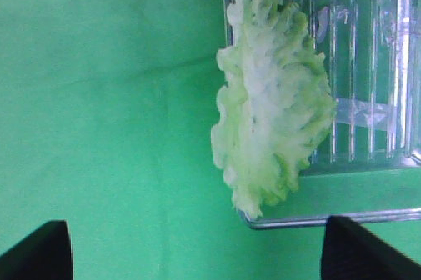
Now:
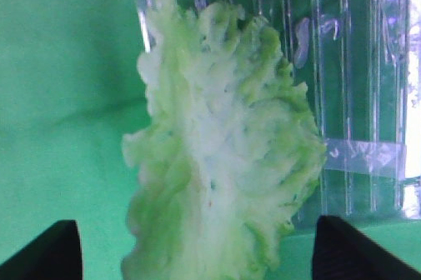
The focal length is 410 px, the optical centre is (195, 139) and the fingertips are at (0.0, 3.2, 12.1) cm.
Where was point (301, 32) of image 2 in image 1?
[322, 16]
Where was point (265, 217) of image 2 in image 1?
[289, 152]
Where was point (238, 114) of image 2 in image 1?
[274, 73]
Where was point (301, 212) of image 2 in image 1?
[315, 153]
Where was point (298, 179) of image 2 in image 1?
[314, 127]
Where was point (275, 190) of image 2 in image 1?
[297, 133]
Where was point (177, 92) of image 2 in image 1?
[239, 47]
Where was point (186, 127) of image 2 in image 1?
[242, 71]
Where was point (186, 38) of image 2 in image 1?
[243, 14]
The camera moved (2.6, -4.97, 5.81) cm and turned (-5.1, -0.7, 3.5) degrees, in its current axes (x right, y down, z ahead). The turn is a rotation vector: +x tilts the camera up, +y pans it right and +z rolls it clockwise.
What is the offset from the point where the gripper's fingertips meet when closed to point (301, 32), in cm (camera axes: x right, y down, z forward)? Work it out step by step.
In image 1: (322, 16)
Lens distortion: small
Without the rotation = (322, 16) rotated by (5.1, 0.7, -3.5) degrees = (323, -34)
Disparity in y = -34 − 32 = -66 px
Pixels from centre = -34 − 139 = -173 px
Depth = (focal length × move down − pixels from centre × move ahead) / disparity = (410 × (-4.97) − (-173) × 5.81) / (-66) = (-2037.7 − (-1005.13)) / (-66) = -1032.57 / (-66) = 15.6 cm
Right of the camera = (x − centre x) × depth / focal length = (301 − 195) × 15.6 / 410 = 4.0 cm
Down from the camera = (y − centre y) × depth / focal length = (32 − 139) × 15.6 / 410 = -4.1 cm
From the fingertips = (right, down, depth) − fingertips = (4.0, -4.1, 15.6) − (0.0, 3.2, 12.1) = (4.0, -7.3, 3.5) cm
Would closing now pinch that exact spot? no
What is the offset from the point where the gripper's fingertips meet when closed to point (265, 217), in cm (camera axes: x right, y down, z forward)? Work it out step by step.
In image 1: (289, 152)
Lens distortion: small
Without the rotation = (289, 152) rotated by (5.1, 0.7, -3.5) degrees = (294, 110)
Disparity in y = 110 − 217 = -107 px
Pixels from centre = 110 − 139 = -29 px
Depth = (focal length × move down − pixels from centre × move ahead) / disparity = (410 × (-4.97) − (-29) × 5.81) / (-107) = (-2037.7 − (-168.49)) / (-107) = -1869.21 / (-107) = 17.5 cm
Right of the camera = (x − centre x) × depth / focal length = (265 − 195) × 17.5 / 410 = 3.0 cm
Down from the camera = (y − centre y) × depth / focal length = (217 − 139) × 17.5 / 410 = 3.3 cm
From the fingertips = (right, down, depth) − fingertips = (3.0, 3.3, 17.5) − (0.0, 3.2, 12.1) = (3.0, 0.1, 5.4) cm
Would closing now pinch that exact spot? no
